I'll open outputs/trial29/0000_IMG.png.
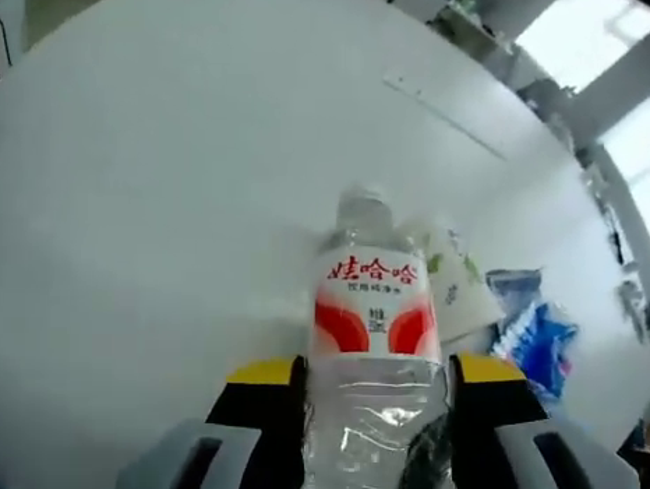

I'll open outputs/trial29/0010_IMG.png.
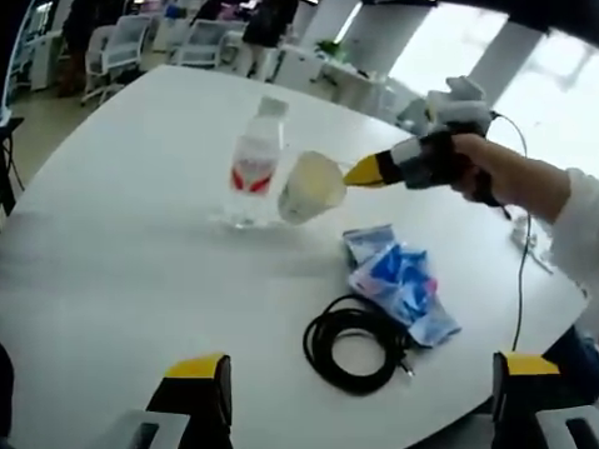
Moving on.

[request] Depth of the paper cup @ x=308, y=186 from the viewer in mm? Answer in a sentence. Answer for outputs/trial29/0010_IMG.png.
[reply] The distance between the lens and the paper cup @ x=308, y=186 is 302mm.
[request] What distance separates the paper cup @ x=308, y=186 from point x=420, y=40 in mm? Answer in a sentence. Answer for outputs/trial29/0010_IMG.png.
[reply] The straight-line distance between the paper cup @ x=308, y=186 and point x=420, y=40 is 4464mm.
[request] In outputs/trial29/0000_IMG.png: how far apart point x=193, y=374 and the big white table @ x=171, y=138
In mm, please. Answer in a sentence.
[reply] The distance separating point x=193, y=374 and the big white table @ x=171, y=138 is roughly 159mm.
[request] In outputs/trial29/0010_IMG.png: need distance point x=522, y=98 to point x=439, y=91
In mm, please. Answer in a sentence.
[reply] The Euclidean distance from point x=522, y=98 to point x=439, y=91 measures 2809mm.
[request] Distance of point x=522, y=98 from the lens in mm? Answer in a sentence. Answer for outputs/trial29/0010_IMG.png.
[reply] The estimated depth of point x=522, y=98 from the camera is 1777mm.
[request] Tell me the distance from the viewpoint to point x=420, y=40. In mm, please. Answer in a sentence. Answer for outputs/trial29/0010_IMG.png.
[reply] Point x=420, y=40 appears at a camera distance of 3167mm.
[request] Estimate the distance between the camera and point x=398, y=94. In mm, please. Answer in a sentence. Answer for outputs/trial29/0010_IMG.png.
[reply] The camera sees point x=398, y=94 at a depth of 3483mm.
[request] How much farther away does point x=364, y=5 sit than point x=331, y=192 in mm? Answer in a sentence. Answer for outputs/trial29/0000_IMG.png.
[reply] The distance from the camera to point x=364, y=5 minus the distance to point x=331, y=192 comes out to 322mm.
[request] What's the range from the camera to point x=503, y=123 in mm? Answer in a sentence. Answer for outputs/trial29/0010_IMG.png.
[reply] Measured from the camera, point x=503, y=123 is 2009mm away.
